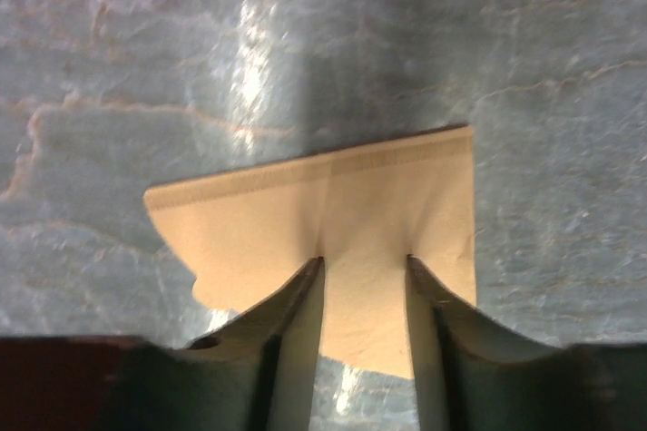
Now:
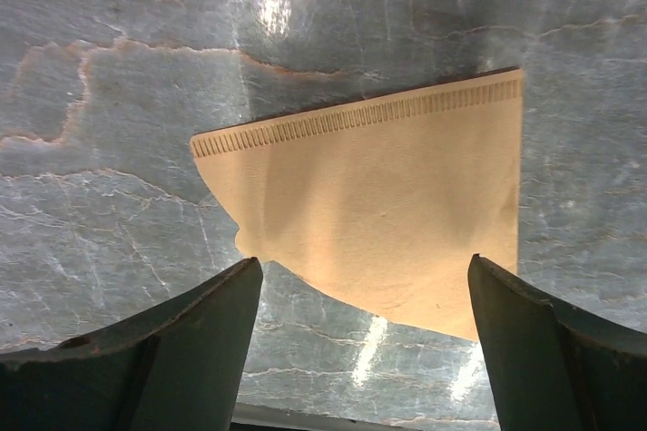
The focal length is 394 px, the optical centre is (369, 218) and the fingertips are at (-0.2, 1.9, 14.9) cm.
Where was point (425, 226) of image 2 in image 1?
[384, 274]
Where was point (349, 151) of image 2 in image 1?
[305, 203]
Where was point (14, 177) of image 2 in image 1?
out of view
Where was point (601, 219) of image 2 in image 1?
[555, 265]
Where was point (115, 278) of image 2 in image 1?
[67, 329]
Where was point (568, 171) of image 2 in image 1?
[521, 221]
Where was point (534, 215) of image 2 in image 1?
[491, 262]
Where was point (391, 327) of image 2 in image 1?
[355, 372]
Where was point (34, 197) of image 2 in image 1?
out of view
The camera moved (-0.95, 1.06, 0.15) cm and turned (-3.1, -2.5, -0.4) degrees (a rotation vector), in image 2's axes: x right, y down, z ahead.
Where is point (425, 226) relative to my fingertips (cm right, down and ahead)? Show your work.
Match in image 1: (384, 274)
Lens distortion: small
With the camera's turn undone = (384, 274) rotated by (3.1, 2.5, 0.4) degrees = (401, 253)
Disparity in y = 253 - 226 = 27 px
Pixels from centre = 253 - 218 = 35 px
Depth = (focal length * move down - pixels from centre * move ahead) / disparity = (394 * 1.06 - 35 * 0.15) / 27 = (417.64 - 5.25) / 27 = 412.39 / 27 = 15.3 cm
Right of the camera = (x - centre x) * depth / focal length = (425 - 369) * 15.3 / 394 = 2.2 cm
Down from the camera = (y - centre y) * depth / focal length = (226 - 218) * 15.3 / 394 = 0.3 cm
From the fingertips = (right, down, depth) - fingertips = (2.2, 0.3, 15.3) - (-0.2, 1.9, 14.9) = (2.4, -1.6, 0.4) cm
Between the fingers? maybe
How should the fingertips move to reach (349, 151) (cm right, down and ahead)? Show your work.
Match in image 1: (305, 203)
Lens distortion: small
With the camera's turn undone = (305, 203) rotated by (3.1, 2.5, 0.4) degrees = (323, 181)
Disparity in y = 181 - 151 = 30 px
Pixels from centre = 181 - 218 = -37 px
Depth = (focal length * move down - pixels from centre * move ahead) / disparity = (394 * 1.06 - (-37) * 0.15) / 30 = (417.64 - (-5.55)) / 30 = 423.19 / 30 = 14.1 cm
Right of the camera = (x - centre x) * depth / focal length = (349 - 369) * 14.1 / 394 = -0.7 cm
Down from the camera = (y - centre y) * depth / focal length = (151 - 218) * 14.1 / 394 = -2.4 cm
From the fingertips = (right, down, depth) - fingertips = (-0.7, -2.4, 14.1) - (-0.2, 1.9, 14.9) = (-0.5, -4.3, -0.8) cm
Between the fingers? no
